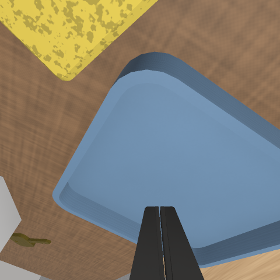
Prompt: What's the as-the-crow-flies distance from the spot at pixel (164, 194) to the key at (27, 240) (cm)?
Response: 20

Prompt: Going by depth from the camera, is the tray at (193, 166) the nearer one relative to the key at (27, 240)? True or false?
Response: True

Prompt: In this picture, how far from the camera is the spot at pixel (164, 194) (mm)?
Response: 129

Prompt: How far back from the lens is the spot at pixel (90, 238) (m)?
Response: 0.21

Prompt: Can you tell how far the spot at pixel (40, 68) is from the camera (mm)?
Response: 93

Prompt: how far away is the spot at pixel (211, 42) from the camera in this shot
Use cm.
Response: 7

